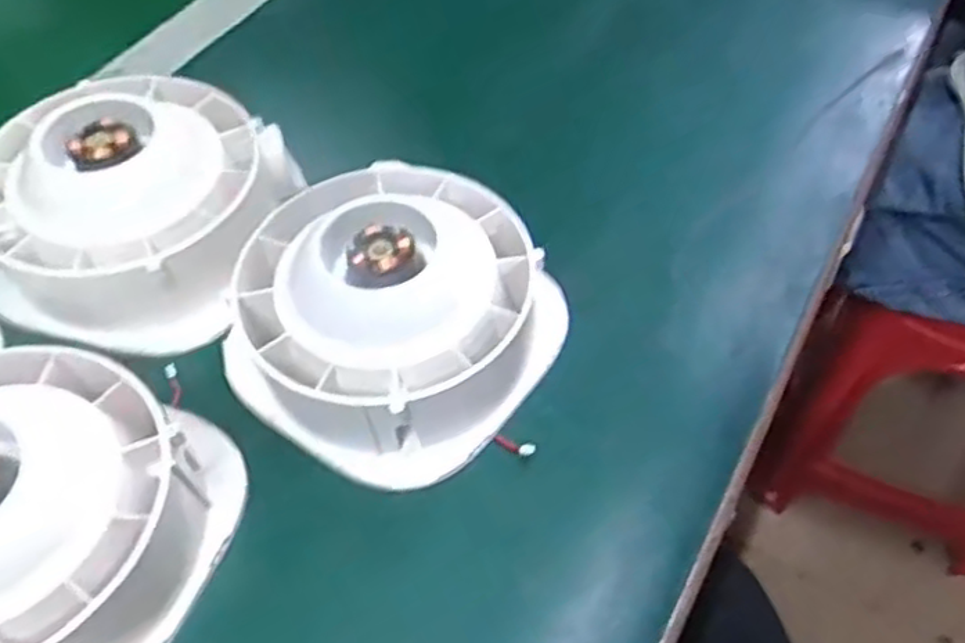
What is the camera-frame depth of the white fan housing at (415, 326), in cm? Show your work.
Edge pixels: (489, 188), (293, 442)
Physical span across the line of sight ~ 14.4 cm
Apparent span = sqrt((489 - 293)**2 + (442 - 188)**2) = 321 px
Focal length ~ 830 px
Depth = focal length * physical span / apparent span = 830 * 14.4 / 321 = 37.2 cm
